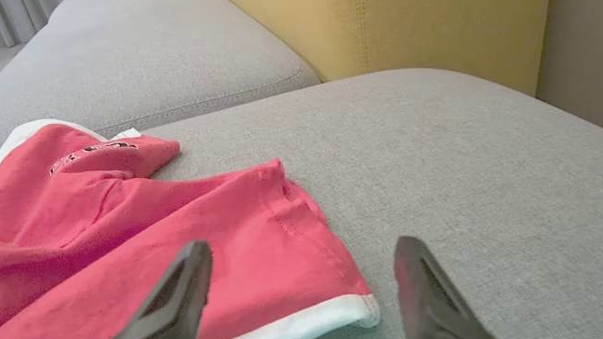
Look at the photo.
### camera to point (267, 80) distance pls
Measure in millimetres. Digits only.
672

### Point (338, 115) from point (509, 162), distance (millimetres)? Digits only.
156

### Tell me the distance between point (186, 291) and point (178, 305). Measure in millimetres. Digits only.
4

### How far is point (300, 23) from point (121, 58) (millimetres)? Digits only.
288

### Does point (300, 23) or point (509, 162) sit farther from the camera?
point (300, 23)

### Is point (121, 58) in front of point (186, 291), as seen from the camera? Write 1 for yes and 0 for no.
0

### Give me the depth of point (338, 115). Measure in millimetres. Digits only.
415

